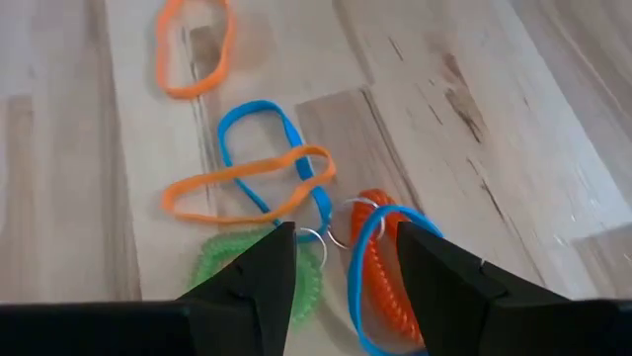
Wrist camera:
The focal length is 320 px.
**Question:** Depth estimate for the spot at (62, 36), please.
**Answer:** Approx. 18.0 centimeters

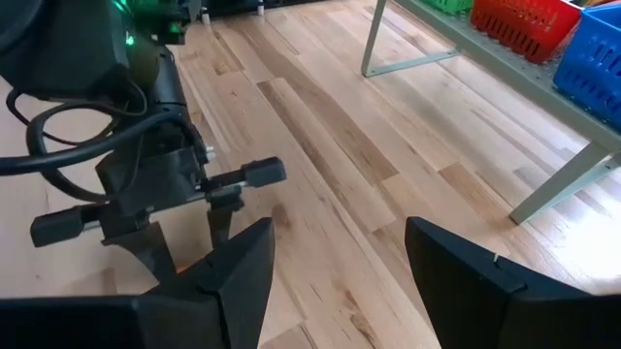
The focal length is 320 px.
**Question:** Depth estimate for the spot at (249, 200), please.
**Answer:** Approx. 33.4 centimeters

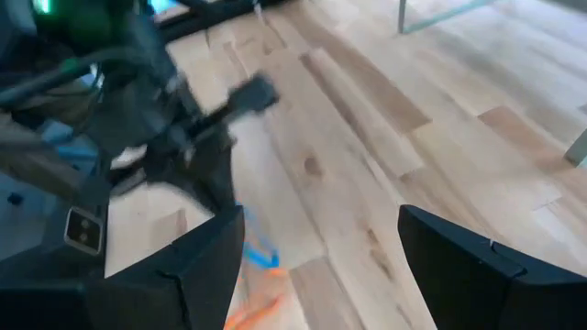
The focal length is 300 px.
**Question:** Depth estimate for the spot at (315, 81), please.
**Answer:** Approx. 44.2 centimeters

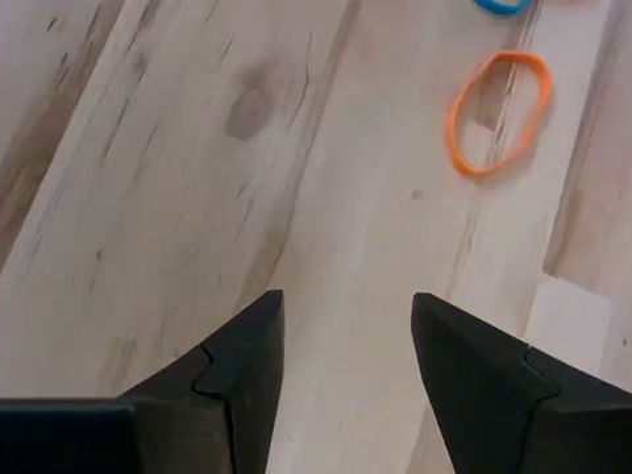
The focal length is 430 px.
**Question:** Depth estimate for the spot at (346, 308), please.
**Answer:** Approx. 18.6 centimeters

